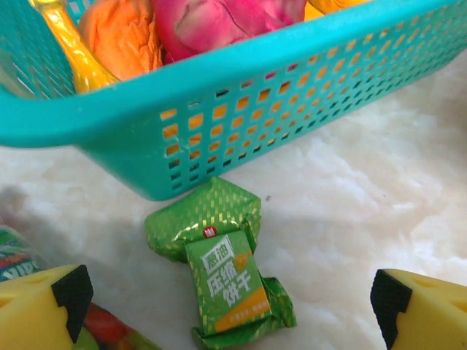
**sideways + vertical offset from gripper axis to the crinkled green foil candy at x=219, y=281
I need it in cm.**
Left: 0.5 cm / down: 2.8 cm

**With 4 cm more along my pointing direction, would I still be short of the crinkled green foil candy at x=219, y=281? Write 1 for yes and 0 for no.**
0

